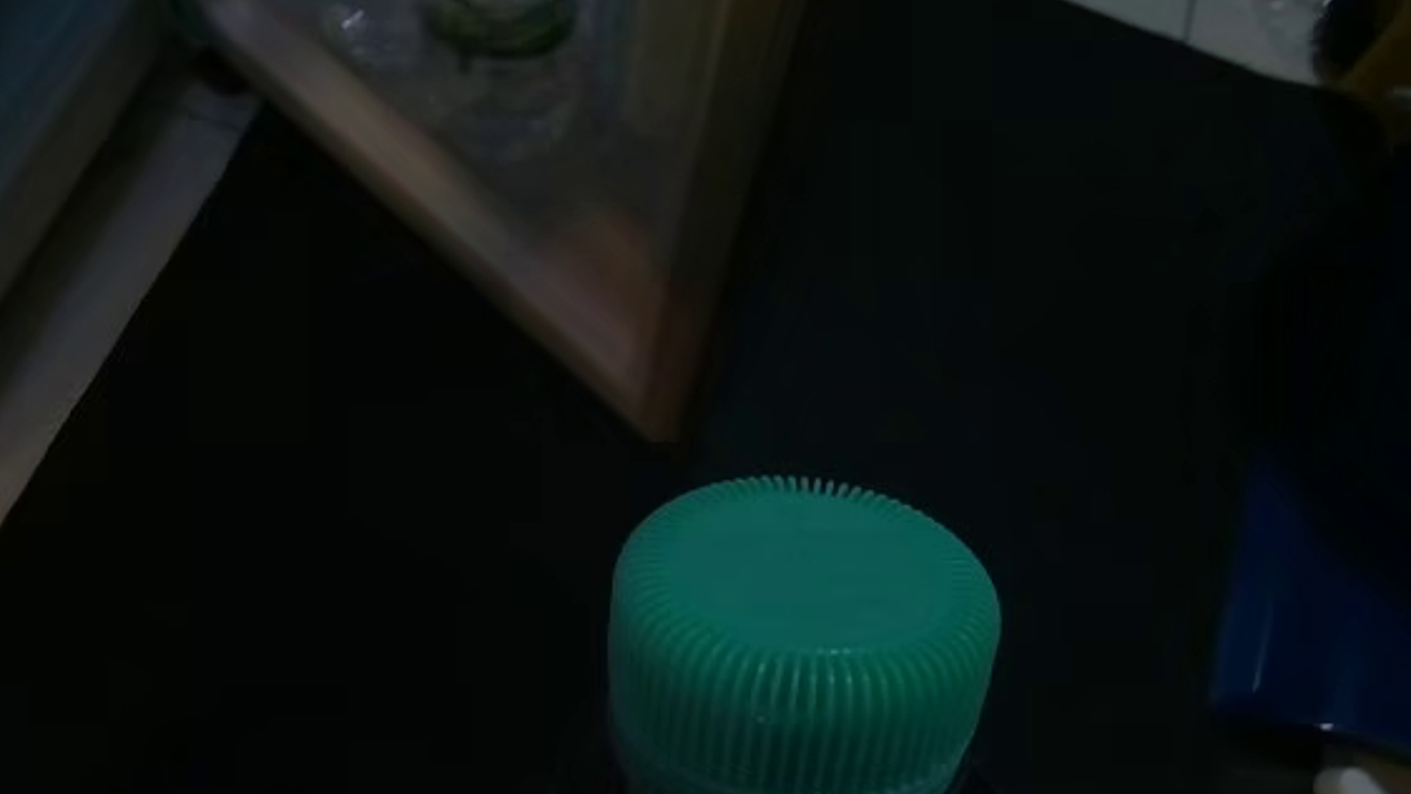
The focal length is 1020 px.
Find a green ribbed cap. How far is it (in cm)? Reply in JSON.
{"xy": [802, 624], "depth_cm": 6.8}
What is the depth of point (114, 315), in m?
0.76
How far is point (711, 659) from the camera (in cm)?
6.6
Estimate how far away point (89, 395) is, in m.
0.73
